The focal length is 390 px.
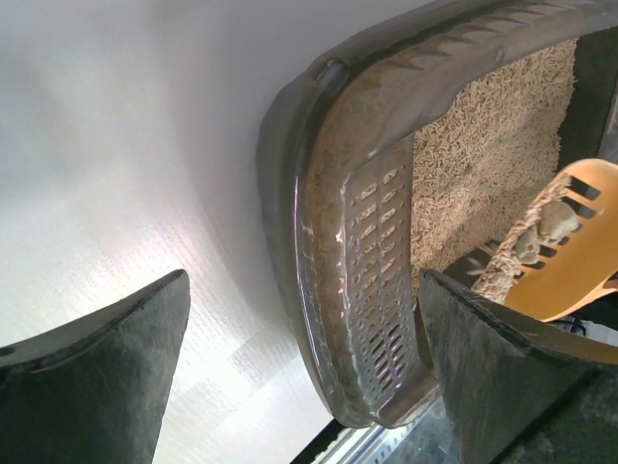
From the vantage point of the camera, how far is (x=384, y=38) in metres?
0.162

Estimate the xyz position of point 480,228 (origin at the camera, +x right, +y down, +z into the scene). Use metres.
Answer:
(0.170, -0.004, 0.382)

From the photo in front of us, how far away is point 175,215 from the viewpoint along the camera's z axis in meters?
0.193

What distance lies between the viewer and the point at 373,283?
0.197m

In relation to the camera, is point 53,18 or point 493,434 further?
point 53,18

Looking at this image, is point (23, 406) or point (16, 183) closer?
point (23, 406)

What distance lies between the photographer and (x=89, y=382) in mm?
82

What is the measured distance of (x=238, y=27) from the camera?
18.0cm

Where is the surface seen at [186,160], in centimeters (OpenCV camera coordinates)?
(-5.9, -3.5, 18.7)

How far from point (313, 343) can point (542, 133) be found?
1.055 feet

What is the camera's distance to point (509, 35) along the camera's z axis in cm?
17.4

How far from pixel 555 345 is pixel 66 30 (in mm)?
181

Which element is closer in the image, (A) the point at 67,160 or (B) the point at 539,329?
(B) the point at 539,329

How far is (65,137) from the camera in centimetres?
15.3

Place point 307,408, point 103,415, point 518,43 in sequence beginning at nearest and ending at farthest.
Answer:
point 103,415 < point 518,43 < point 307,408

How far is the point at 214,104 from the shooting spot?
0.185m

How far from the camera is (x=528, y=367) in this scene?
7.5cm

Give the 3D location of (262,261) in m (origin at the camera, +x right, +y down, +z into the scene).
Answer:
(-0.029, 0.018, 0.240)

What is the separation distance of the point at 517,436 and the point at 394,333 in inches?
6.02

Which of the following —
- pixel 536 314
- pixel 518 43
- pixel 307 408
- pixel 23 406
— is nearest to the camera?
pixel 23 406

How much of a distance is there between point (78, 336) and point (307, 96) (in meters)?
0.114

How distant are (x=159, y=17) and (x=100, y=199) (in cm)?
8.1
